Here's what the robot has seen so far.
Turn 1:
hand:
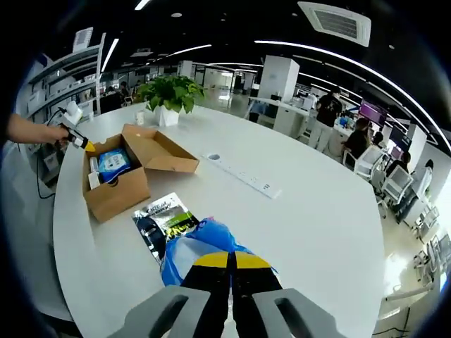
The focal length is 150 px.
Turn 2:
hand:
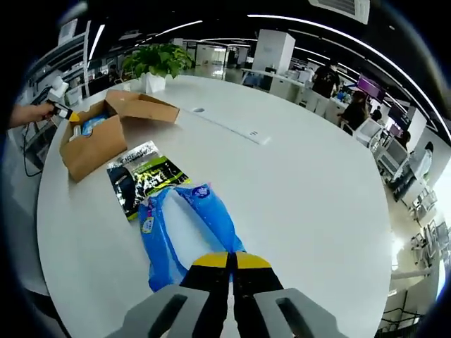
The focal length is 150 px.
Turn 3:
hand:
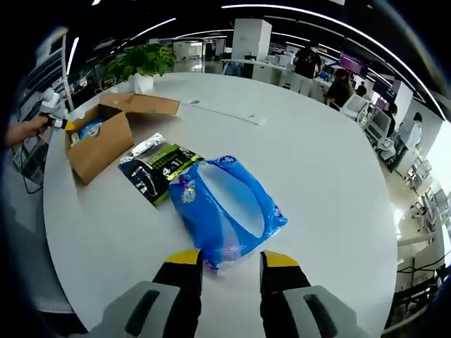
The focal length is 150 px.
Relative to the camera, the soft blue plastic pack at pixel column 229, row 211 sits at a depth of 5.5 inches.
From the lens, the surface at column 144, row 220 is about 7.1 inches away.
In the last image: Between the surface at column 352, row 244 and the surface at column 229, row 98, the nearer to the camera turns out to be the surface at column 352, row 244.
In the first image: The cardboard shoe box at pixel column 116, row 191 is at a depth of 9.5 inches.
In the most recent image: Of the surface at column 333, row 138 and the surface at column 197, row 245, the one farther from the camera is the surface at column 333, row 138.
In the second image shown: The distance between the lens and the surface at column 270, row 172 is 11.0 inches.
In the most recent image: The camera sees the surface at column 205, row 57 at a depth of 163.7 inches.
